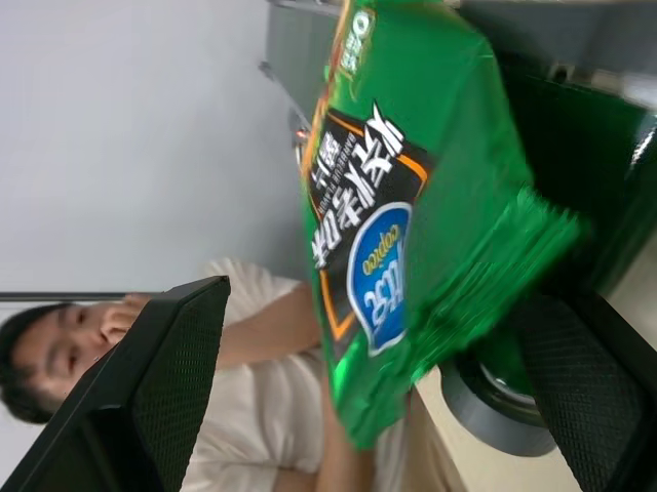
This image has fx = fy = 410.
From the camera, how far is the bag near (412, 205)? Its depth is about 11.3 centimetres.
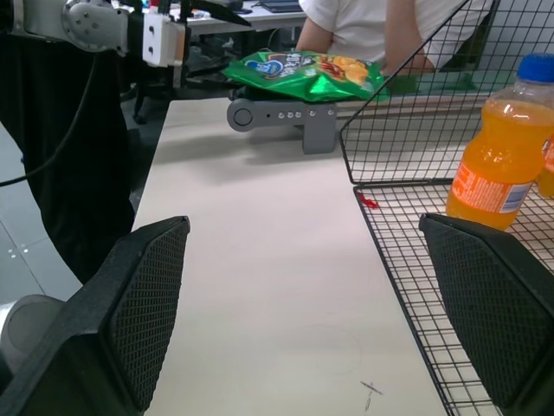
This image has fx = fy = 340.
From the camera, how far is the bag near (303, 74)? Its depth is about 43.4 centimetres.
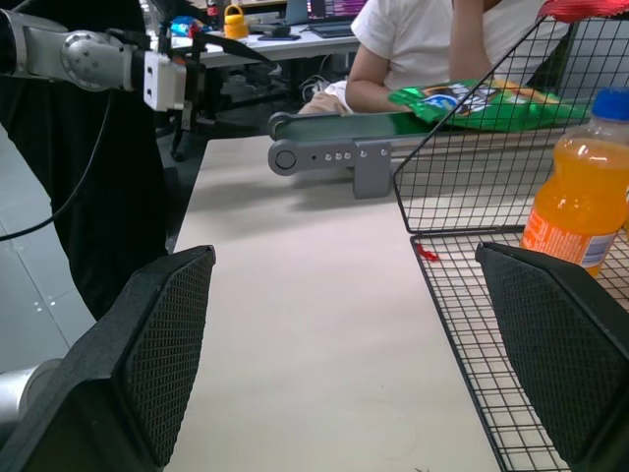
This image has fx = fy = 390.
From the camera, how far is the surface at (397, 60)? Its depth is about 88.7 centimetres.
